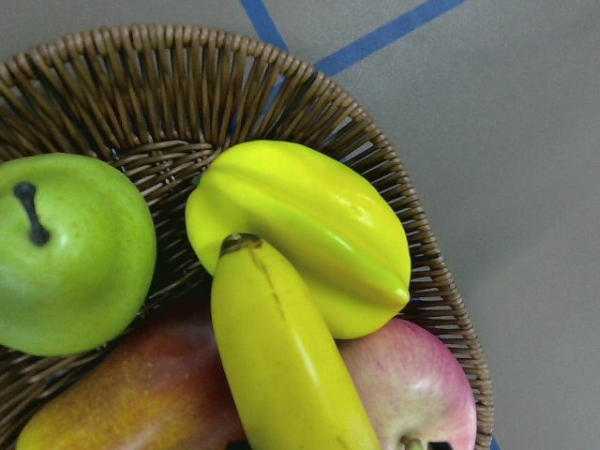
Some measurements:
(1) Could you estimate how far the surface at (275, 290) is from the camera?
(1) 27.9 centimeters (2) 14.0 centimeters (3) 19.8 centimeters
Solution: 2
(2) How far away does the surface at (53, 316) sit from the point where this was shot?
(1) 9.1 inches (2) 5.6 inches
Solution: 2
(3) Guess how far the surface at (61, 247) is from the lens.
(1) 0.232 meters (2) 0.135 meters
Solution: 2
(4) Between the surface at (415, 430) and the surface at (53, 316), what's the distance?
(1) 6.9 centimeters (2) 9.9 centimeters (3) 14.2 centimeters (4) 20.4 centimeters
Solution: 3
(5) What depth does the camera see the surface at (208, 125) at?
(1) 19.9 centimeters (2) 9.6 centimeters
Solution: 1
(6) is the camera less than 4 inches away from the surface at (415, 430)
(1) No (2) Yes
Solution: 1
